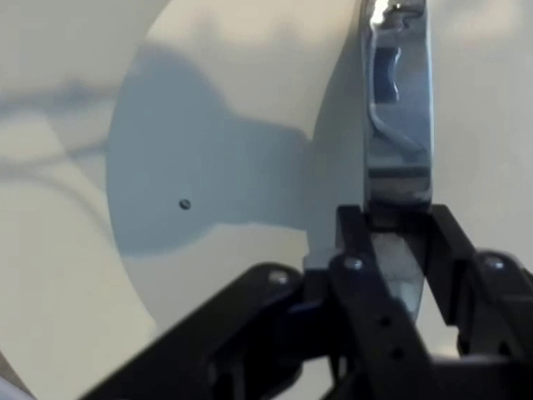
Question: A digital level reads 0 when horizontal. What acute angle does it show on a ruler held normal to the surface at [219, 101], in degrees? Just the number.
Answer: 88

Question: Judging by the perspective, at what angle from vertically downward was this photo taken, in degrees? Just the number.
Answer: 20

